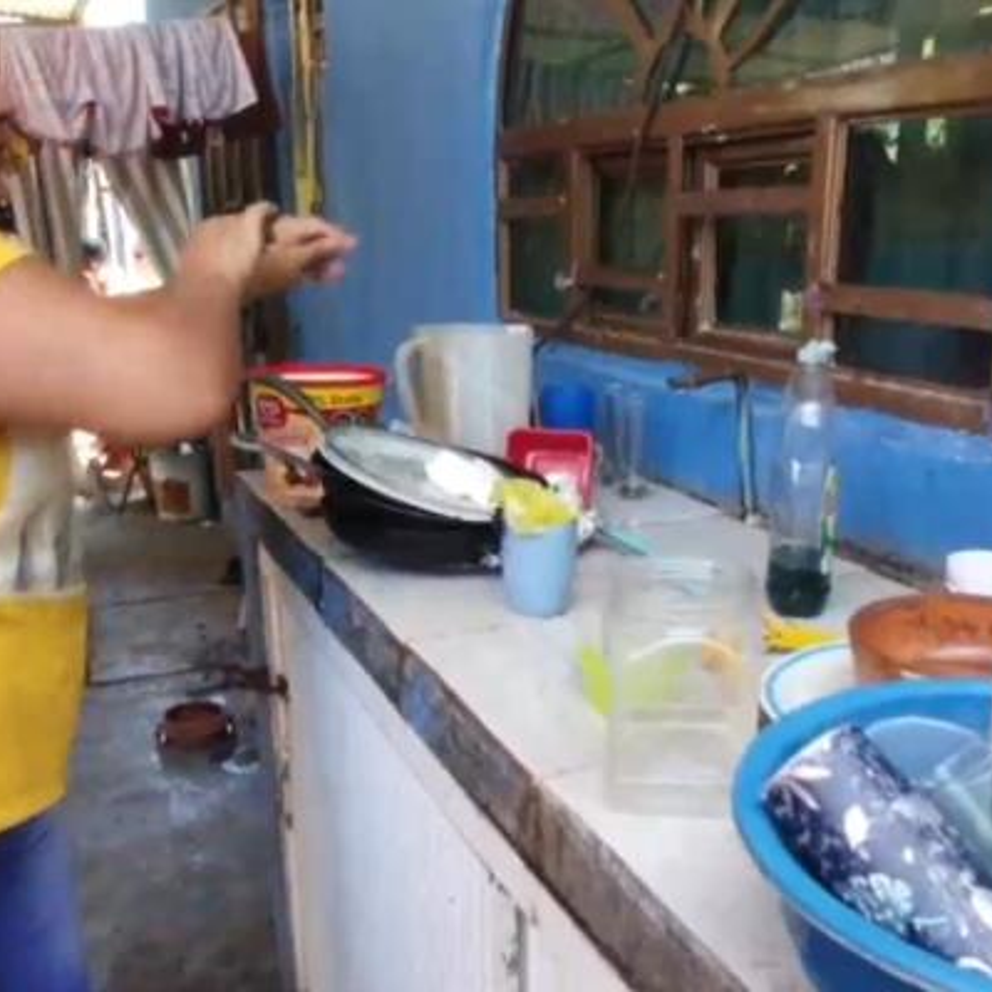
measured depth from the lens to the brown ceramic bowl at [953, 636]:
4 ft
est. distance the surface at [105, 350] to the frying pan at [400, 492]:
2 ft
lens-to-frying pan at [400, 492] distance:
5 ft
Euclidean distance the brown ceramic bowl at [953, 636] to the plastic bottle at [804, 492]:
1 ft
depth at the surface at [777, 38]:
6 ft
